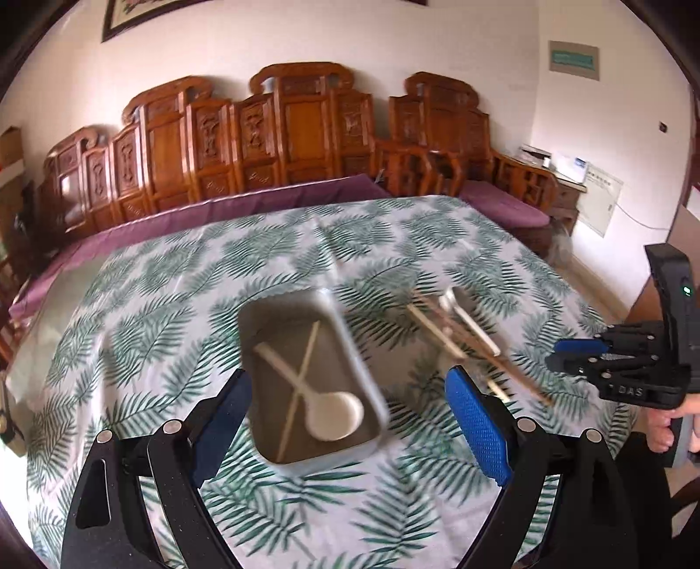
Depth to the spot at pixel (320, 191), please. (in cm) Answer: 111.0 cm.
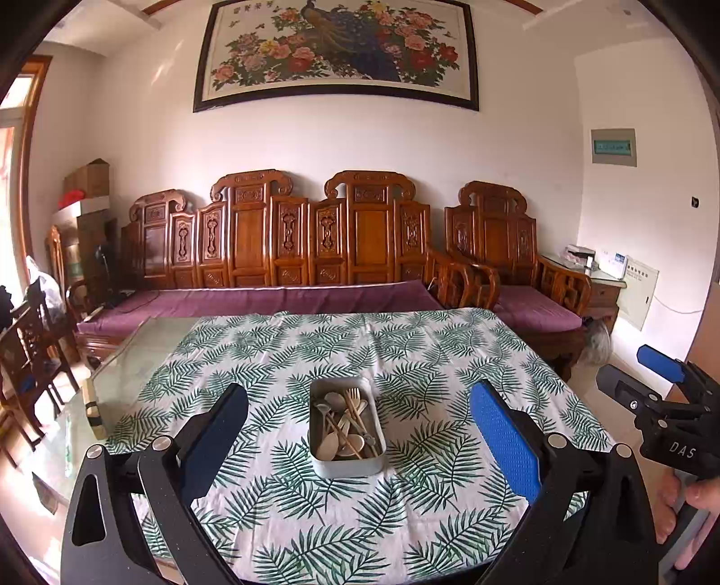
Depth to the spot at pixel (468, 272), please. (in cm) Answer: 105.4 cm.
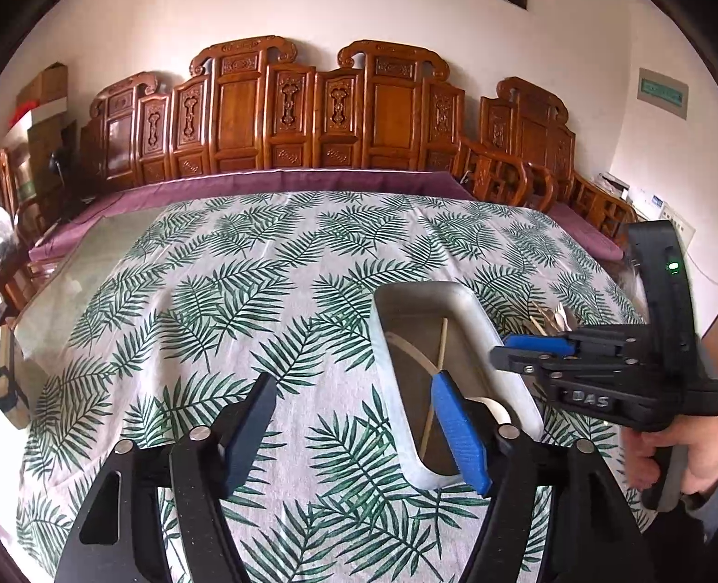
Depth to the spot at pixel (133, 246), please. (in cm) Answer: 43.6 cm.
